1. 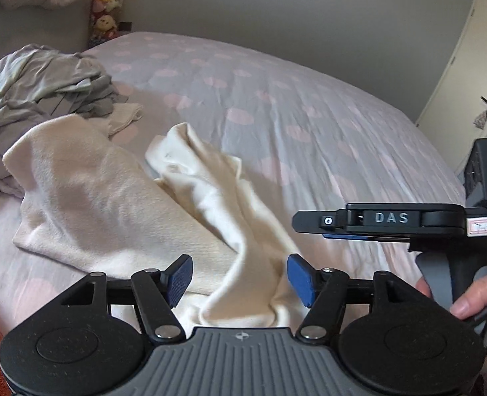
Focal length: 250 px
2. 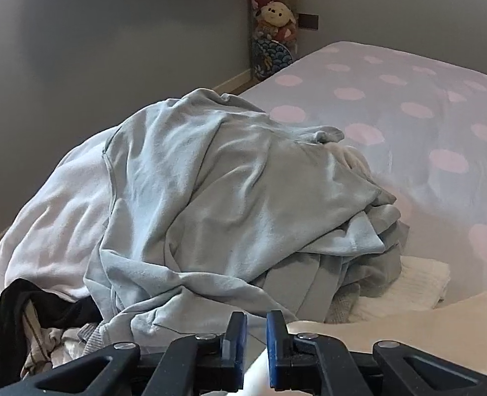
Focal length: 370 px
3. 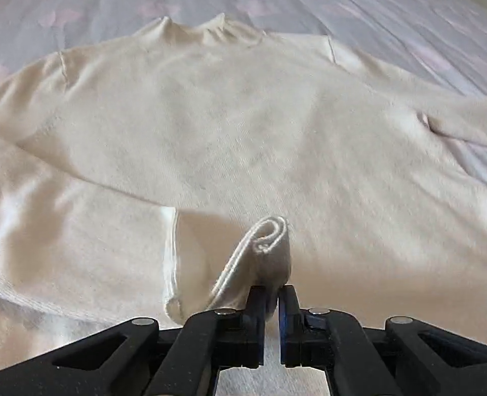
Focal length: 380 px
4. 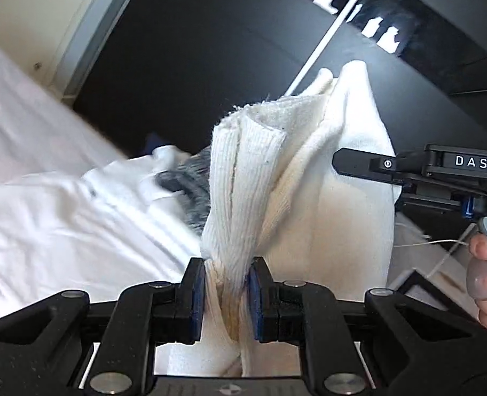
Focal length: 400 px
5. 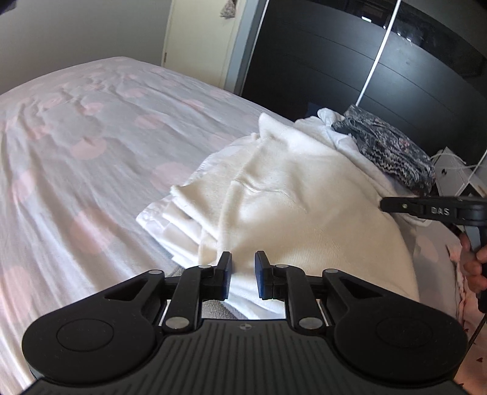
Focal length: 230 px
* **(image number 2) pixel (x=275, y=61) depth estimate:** 196 centimetres
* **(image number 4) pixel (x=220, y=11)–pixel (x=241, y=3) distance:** 9 centimetres
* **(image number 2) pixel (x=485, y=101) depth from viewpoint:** 74 centimetres
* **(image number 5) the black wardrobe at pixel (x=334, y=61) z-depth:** 112 centimetres
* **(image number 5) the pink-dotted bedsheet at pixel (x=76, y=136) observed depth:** 33 centimetres
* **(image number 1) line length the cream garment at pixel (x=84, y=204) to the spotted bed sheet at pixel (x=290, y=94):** 72 centimetres
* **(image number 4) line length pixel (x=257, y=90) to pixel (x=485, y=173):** 134 centimetres
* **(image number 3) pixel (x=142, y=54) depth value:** 38 centimetres
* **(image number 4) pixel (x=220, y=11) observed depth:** 145 centimetres
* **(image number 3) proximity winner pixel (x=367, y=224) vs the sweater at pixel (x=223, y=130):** pixel (x=367, y=224)
